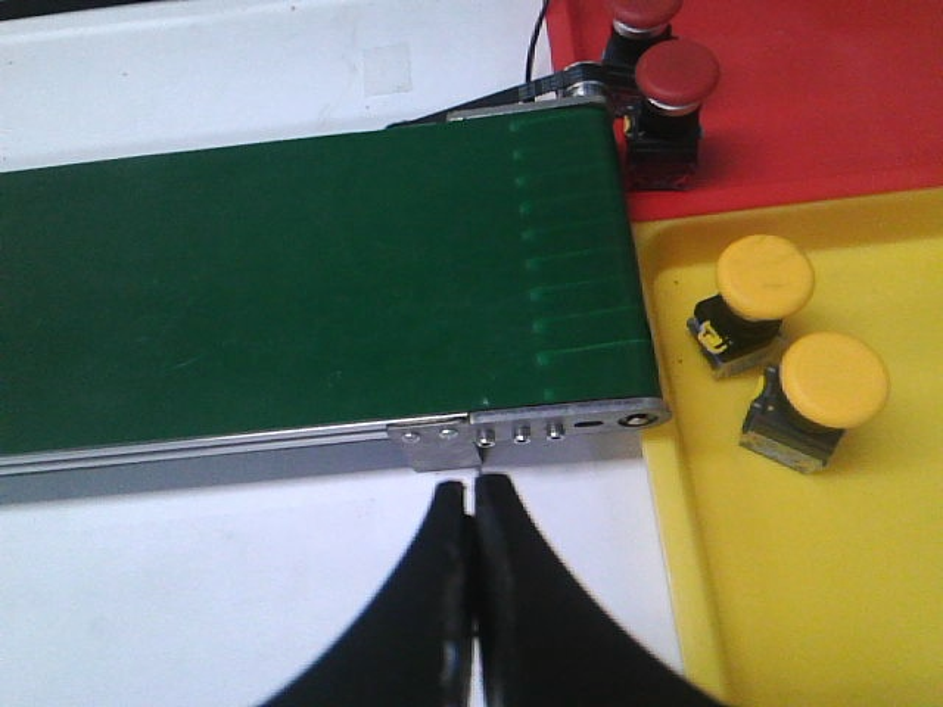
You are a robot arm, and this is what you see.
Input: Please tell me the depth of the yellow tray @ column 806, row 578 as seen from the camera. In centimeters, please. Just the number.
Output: 31.3
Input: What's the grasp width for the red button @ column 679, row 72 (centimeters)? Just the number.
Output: 3.7
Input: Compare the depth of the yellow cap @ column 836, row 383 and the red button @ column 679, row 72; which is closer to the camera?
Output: yellow cap
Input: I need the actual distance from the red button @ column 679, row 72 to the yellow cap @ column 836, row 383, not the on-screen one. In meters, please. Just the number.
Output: 0.157
